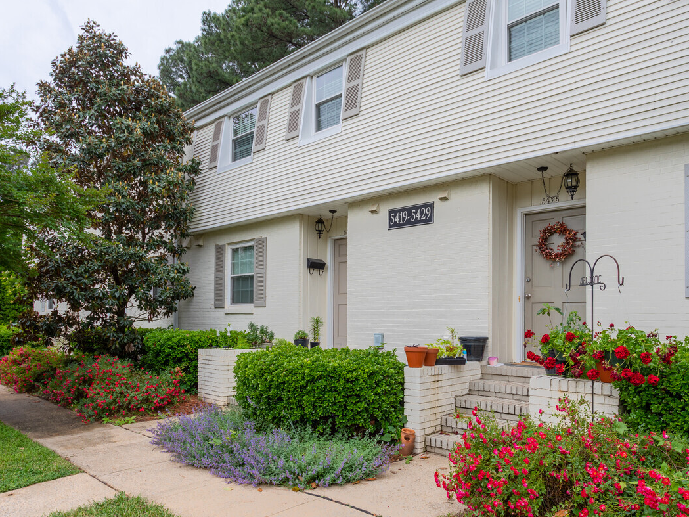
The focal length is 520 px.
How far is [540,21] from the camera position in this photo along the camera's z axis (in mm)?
6319

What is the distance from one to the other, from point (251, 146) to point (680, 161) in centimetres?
778

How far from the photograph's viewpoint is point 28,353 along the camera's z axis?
10.4 meters

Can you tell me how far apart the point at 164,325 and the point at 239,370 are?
7197 millimetres

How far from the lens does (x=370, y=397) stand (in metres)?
5.26

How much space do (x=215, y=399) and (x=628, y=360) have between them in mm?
6027

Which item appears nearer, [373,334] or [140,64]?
[373,334]

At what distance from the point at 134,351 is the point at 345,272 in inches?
176

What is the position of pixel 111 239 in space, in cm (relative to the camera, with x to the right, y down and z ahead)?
(-444, -36, 994)

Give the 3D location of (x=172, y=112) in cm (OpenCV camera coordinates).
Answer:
(-355, -301, 1078)

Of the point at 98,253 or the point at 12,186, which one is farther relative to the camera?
the point at 98,253

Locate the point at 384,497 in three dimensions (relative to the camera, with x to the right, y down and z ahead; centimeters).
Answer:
(32, 188, 406)

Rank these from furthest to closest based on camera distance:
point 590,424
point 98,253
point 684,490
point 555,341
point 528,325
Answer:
point 98,253 > point 528,325 > point 555,341 > point 590,424 > point 684,490

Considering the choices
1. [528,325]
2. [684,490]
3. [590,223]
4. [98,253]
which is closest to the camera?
[684,490]

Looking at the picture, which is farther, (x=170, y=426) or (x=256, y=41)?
(x=256, y=41)

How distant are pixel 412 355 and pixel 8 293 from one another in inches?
510

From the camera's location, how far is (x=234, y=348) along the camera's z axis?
861 cm

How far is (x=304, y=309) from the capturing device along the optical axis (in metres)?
9.42

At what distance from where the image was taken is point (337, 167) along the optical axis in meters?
8.57

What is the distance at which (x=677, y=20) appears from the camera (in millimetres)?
5132

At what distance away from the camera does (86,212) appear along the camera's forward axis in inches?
322

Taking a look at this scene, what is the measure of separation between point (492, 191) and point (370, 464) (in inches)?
155

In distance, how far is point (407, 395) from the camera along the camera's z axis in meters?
5.53
